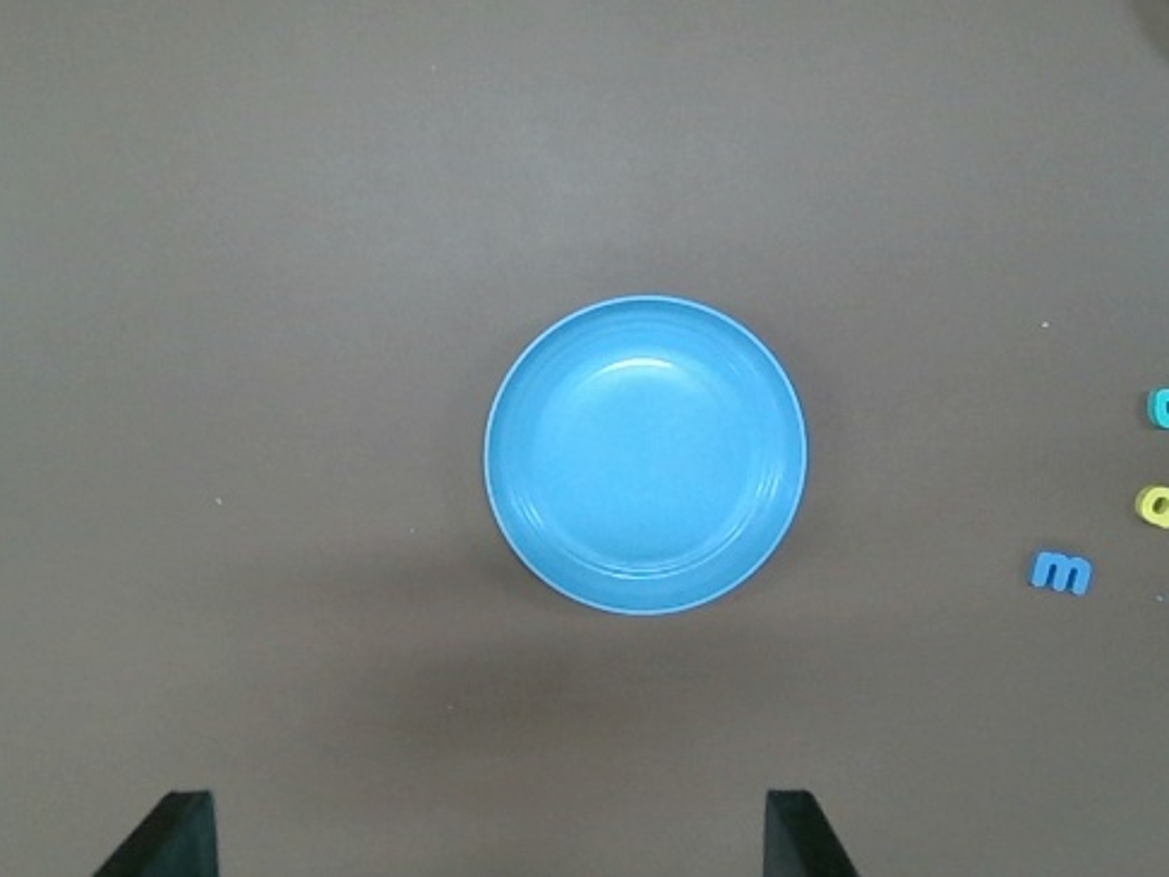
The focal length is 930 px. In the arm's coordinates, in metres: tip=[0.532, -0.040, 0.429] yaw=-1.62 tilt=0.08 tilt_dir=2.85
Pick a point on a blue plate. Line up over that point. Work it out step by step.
Blue plate: pixel (644, 455)
Where the gripper would land: (549, 447)
Error right in the image ≈ 0.060 m
Error up in the image ≈ -0.006 m
Image right, in the arm's axes = (cos(yaw), sin(yaw)) = (cos(-1.62), sin(-1.62)) = (-0.049, -0.999)
Image up, in the arm's axes = (-sin(yaw), cos(yaw)) = (0.999, -0.049)
Move = error right × image right + error up × image up = 0.060 × (-0.049, -0.999) + (-0.006) × (0.999, -0.049) = (-0.009, -0.060) m
Goal = tip + move = (0.532, -0.040) + (-0.009, -0.060) = (0.523, -0.100) m
Length of the move = √((-0.009)² + (-0.060)²) = 0.061 m
Lined up before moving (within 0.02 m)? 0.061 ≥ 0.02, so no
